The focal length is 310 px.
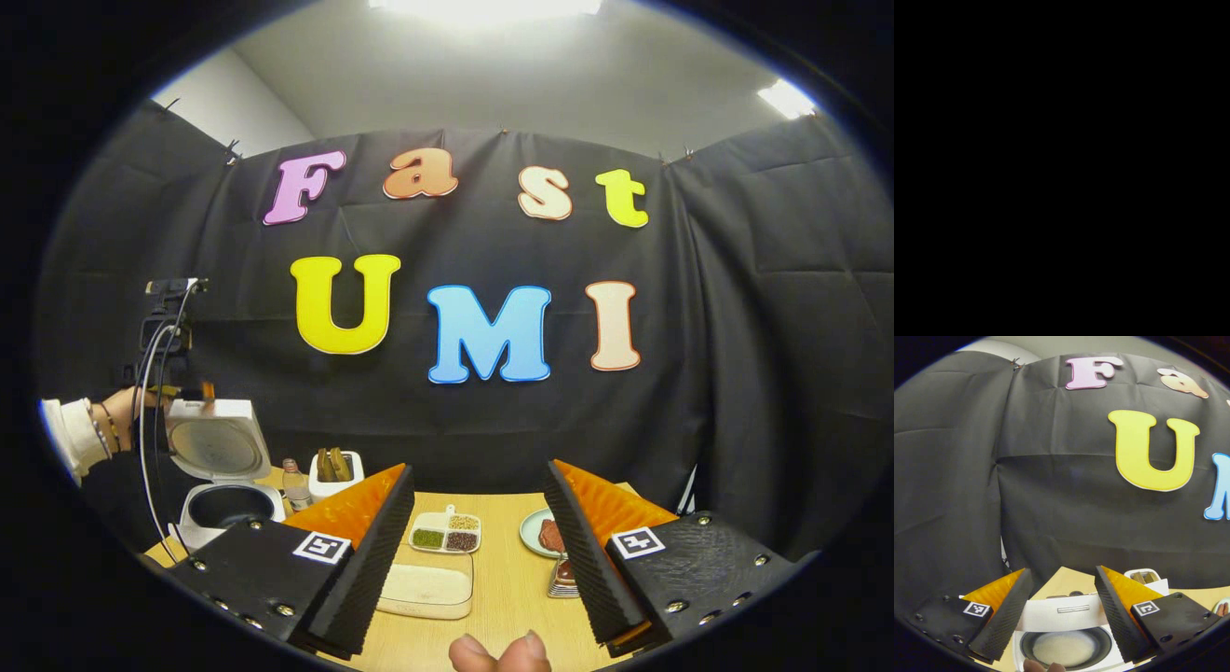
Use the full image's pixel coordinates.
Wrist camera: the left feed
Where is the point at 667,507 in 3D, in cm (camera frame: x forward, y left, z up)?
(66.1, -74.2, -67.4)

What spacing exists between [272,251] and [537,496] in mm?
1122

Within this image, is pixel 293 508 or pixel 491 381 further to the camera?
pixel 491 381

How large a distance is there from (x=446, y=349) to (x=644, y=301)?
68.1 centimetres

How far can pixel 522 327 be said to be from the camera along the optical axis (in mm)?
835

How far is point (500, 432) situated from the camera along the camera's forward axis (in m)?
0.822

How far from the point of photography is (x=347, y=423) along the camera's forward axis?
80.8cm

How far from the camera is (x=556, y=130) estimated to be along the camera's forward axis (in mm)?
972

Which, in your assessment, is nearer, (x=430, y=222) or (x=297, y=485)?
(x=297, y=485)

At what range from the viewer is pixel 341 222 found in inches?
31.79

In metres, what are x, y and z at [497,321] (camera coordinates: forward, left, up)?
(0.832, -0.139, 0.049)

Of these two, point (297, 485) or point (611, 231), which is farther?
point (611, 231)

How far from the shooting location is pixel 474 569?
39.7 centimetres

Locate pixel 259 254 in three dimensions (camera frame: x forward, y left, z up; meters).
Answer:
(0.793, 0.613, 0.295)

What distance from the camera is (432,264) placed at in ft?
2.699

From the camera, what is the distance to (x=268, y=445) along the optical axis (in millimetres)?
794

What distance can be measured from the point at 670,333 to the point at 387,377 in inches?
37.42

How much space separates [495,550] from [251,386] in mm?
851

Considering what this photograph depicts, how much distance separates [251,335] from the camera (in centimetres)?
79.2

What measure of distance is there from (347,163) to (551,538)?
4.304ft

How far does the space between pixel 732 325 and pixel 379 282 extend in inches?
42.94
